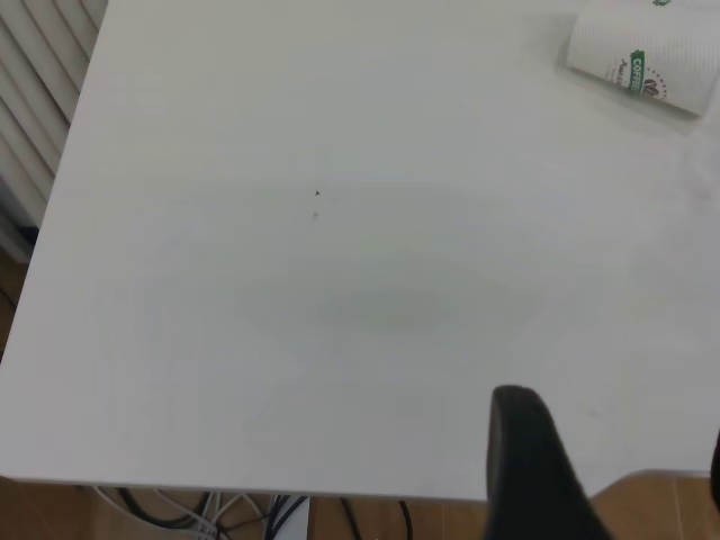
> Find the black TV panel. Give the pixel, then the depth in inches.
Not visible.
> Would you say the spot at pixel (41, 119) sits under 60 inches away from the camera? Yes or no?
Yes.
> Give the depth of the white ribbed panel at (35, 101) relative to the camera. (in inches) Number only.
42.5
